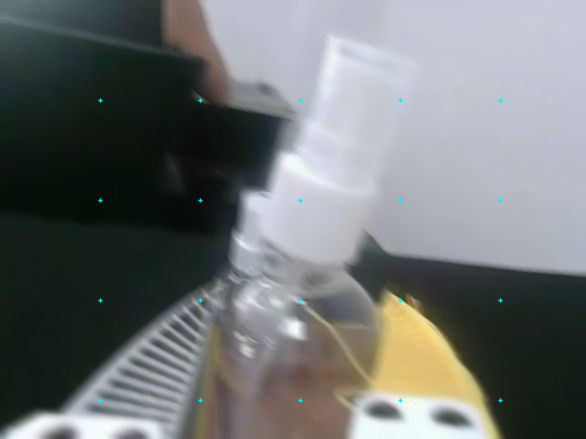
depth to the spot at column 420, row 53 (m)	1.064
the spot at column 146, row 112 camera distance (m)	0.598
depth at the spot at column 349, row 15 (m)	1.312
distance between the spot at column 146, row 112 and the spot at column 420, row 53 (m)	0.765
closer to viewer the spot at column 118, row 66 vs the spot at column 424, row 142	spot at column 118, row 66
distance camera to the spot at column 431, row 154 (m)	1.019
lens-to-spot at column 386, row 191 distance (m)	1.175
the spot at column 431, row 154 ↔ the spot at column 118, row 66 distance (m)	0.747
